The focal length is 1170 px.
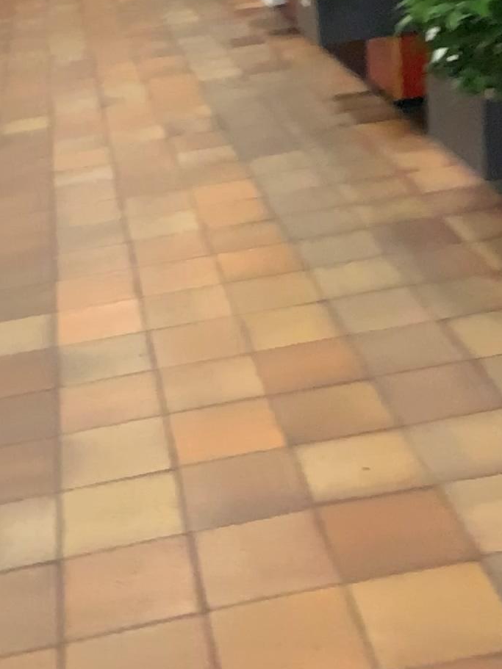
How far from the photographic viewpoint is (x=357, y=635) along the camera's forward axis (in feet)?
6.52

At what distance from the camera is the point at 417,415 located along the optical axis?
2603 millimetres

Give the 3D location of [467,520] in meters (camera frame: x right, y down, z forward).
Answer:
(0.41, 0.35, 2.24)

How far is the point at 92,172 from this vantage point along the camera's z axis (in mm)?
4543

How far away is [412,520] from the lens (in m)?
2.26

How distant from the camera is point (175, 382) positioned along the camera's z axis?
2872mm

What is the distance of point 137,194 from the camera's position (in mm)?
4236

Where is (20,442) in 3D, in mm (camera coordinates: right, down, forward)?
(-523, 245, 2702)

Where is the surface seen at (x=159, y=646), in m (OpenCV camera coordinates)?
(-0.15, 0.52, 2.02)

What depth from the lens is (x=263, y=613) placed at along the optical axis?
81.2 inches

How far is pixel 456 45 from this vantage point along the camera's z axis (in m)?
3.03

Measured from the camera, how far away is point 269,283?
3.37 meters
